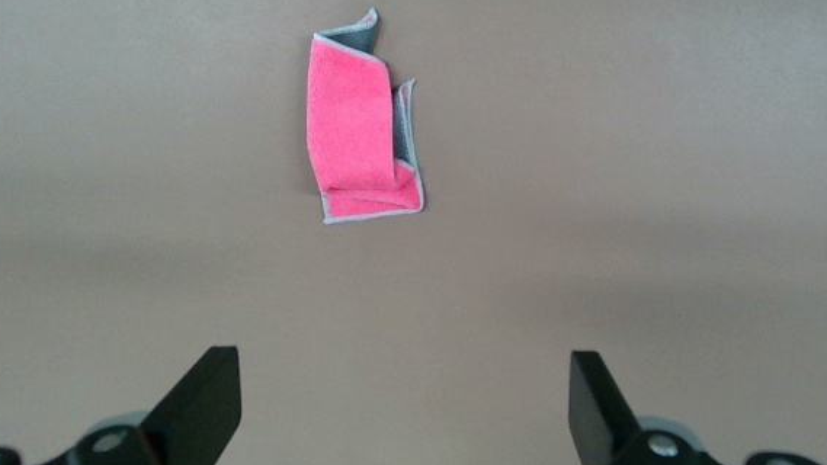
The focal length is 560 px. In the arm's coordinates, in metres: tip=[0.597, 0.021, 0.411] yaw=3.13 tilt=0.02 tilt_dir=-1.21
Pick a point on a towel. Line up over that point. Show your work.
Towel: pixel (361, 137)
Going straight down, the gripper lands at: (436, 178)
Gap right in the image ≈ -0.072 m
Gap up in the image ≈ 0.044 m
Image right, in the arm's axes = (cos(yaw), sin(yaw)) = (cos(3.13), sin(3.13)) = (-1.000, 0.012)
Image up, in the arm's axes = (-sin(yaw), cos(yaw)) = (-0.012, -1.000)
Move = gap right · image right + gap up · image up = -0.072 · (-1.000, 0.012) + 0.044 · (-0.012, -1.000) = (0.071, -0.045) m
Goal = tip + move = (0.597, 0.021) + (0.071, -0.045) = (0.668, -0.024) m
Length of the move = √(0.071² + (-0.045)²) = 0.084 m
Lined up to begin with (within 0.02 m)? 0.084 ≥ 0.02, so no
